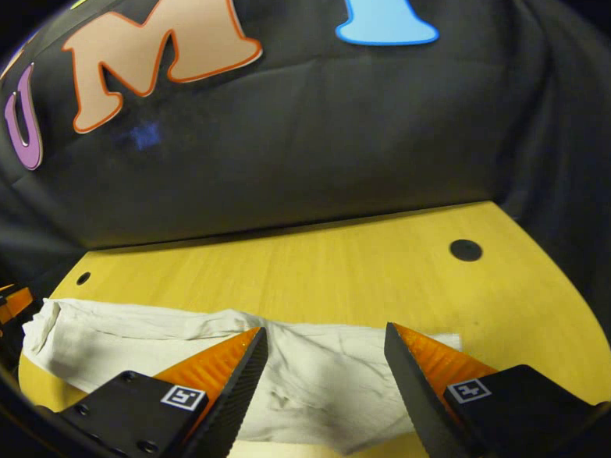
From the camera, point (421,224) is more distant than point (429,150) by six centimetres.
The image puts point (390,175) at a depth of thirty-nine centimetres.
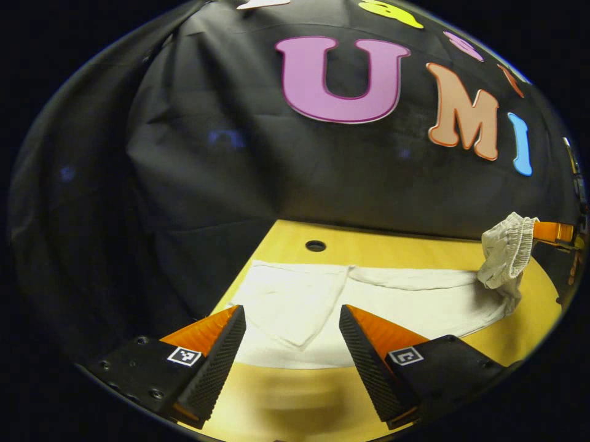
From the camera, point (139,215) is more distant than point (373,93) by ten centimetres.
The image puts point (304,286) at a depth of thirty-three centimetres.
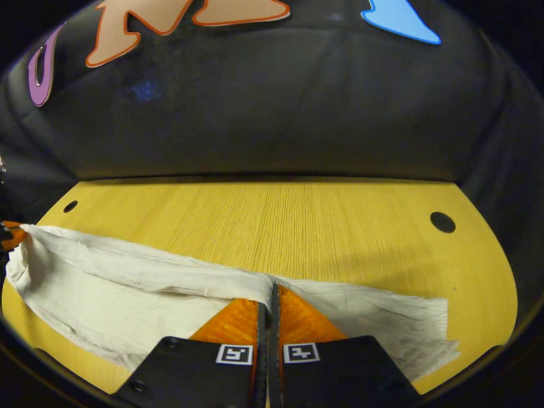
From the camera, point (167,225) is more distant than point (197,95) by four centimetres.
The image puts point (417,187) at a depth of thirty-six centimetres.
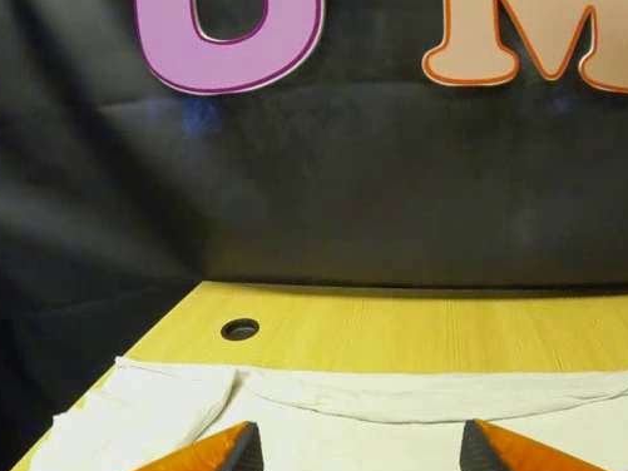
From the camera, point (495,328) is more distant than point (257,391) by six centimetres.
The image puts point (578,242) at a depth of forty-three centimetres.
